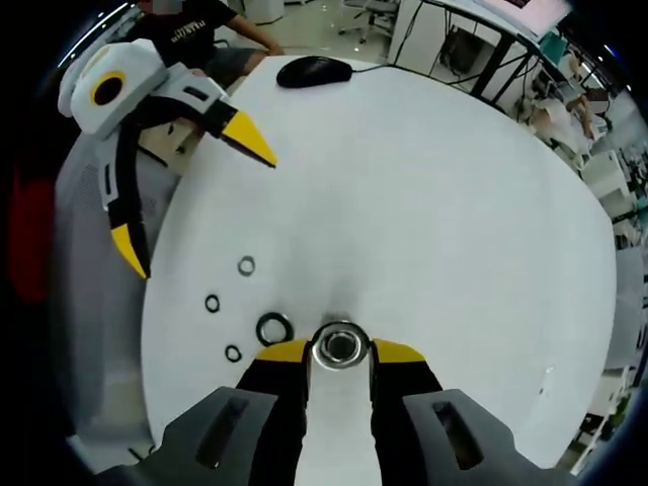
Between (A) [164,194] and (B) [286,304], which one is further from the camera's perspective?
(A) [164,194]

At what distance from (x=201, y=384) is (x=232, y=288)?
0.121 metres

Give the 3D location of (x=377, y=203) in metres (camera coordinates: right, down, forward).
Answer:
(0.046, -0.045, 0.208)

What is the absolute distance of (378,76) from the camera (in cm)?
25.4

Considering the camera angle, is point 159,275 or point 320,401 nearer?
point 320,401

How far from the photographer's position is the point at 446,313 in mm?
186

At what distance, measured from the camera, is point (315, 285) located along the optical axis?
0.191 m

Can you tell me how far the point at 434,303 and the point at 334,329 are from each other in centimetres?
11.7

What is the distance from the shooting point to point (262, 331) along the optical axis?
182 millimetres

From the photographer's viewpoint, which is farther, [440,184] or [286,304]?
[440,184]

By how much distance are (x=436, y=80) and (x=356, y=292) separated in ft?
1.257

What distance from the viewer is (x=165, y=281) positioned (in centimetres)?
19.0

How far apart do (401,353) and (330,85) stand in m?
0.328

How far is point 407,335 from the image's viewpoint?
0.182 meters

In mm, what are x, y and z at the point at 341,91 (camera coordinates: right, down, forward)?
(15, -219, 243)

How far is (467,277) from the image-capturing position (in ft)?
0.631

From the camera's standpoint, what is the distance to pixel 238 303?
18.7cm

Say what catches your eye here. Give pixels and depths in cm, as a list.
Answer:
- large washer [339, 343]: 12.5 cm
